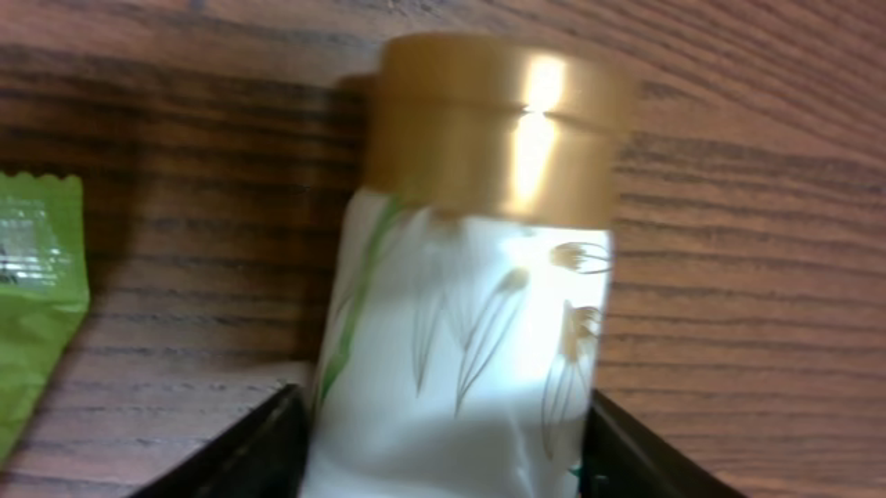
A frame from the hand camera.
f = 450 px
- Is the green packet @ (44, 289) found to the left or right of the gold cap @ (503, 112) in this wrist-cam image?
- left
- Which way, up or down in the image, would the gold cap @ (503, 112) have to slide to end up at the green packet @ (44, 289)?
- down
